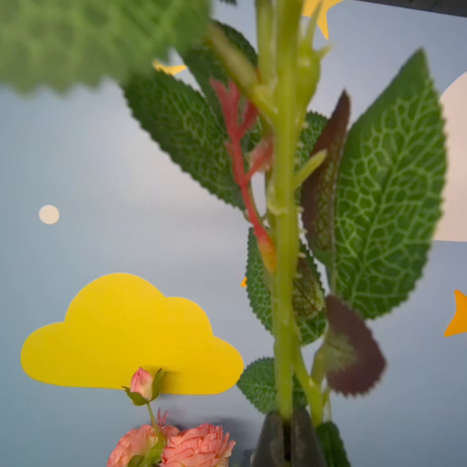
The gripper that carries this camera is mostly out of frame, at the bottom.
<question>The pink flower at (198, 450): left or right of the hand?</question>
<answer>Left.</answer>
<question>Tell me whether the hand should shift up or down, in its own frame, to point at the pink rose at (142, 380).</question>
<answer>Down.</answer>
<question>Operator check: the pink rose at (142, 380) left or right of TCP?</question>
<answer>Left.</answer>
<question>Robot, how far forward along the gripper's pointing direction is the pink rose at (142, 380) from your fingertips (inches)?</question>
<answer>6.8 inches.</answer>
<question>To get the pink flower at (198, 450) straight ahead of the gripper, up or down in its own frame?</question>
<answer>Down.</answer>
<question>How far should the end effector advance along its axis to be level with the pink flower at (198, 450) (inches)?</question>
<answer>4.8 inches.</answer>
